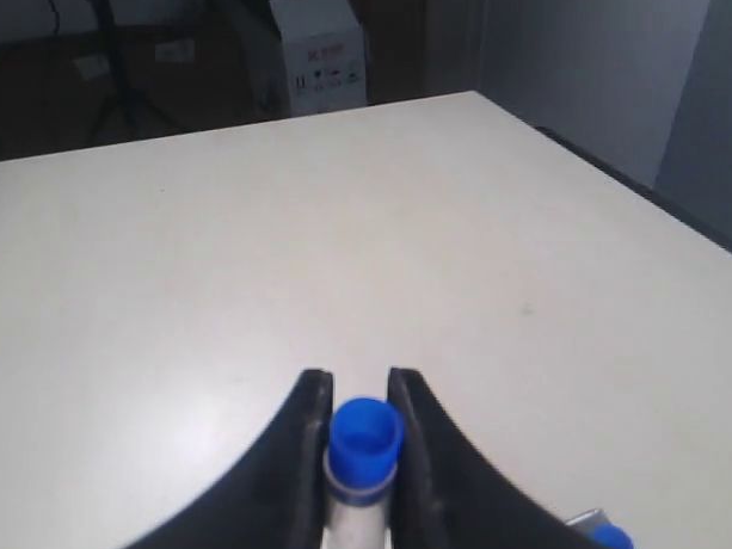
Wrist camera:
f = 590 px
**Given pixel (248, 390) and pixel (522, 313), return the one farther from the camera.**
Pixel (522, 313)

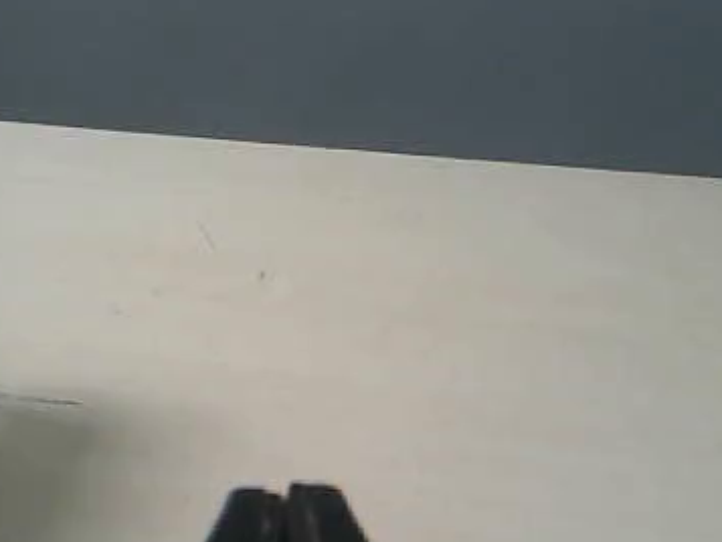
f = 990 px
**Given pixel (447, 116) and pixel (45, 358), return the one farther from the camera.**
Pixel (447, 116)

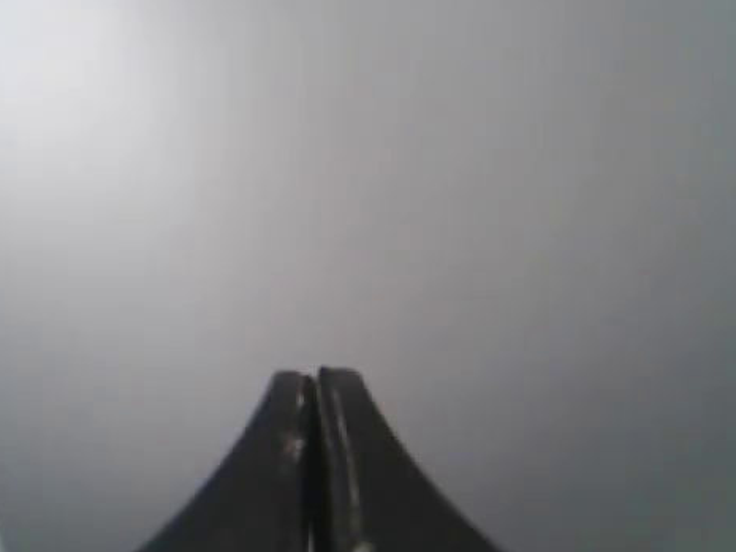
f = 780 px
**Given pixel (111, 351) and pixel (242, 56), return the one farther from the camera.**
Pixel (111, 351)

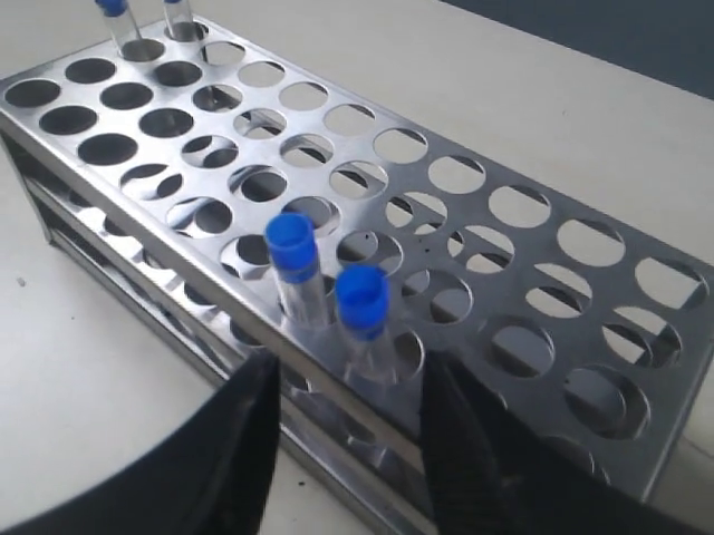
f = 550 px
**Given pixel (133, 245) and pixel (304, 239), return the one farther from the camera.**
Pixel (133, 245)

